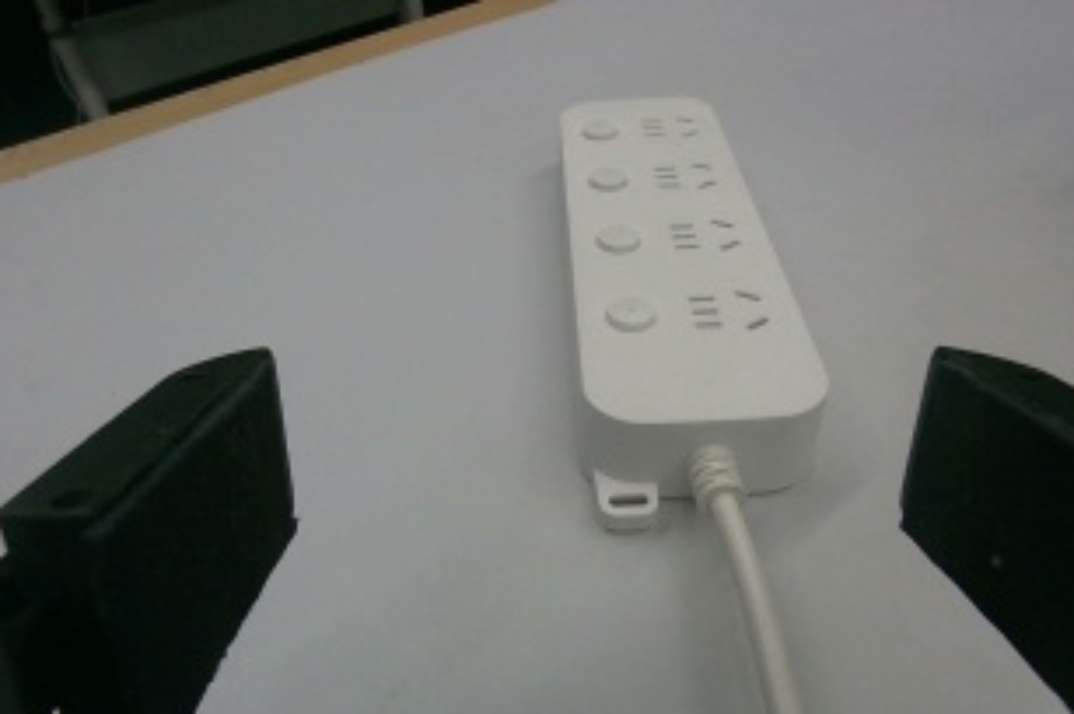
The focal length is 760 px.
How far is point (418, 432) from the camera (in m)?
0.245
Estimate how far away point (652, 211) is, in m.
0.274
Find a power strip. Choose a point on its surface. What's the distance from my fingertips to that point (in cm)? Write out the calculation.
Where the fingertips would meet: at (613, 434), depth ≈ 11.2 cm
Power strip: at (701, 369), depth ≈ 21.4 cm
Forward = object depth − fingertip depth = 21.4 − 11.2 = 10.2 cm
Right of the fingertips ≈ 3.4 cm
Down from the fingertips ≈ -1.6 cm
Distance = √(forward² + right² + down²) = √(10.2² + 3.4² + (-1.6)²) = 10.9 cm
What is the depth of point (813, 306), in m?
0.280
